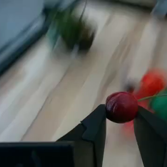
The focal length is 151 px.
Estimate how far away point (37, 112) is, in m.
0.299
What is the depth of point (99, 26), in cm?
48.7
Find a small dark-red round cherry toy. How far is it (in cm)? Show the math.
Location: (121, 106)
Edges: (116, 92), (128, 122)
Apparent span = √((128 − 116)² + (122 − 92)²) = 32 px
Actual span ≈ 2.1 cm
Depth = focal length × actual span ÷ apparent span = 151 × 2.1 ÷ 32 = 9.9 cm
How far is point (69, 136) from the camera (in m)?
0.062
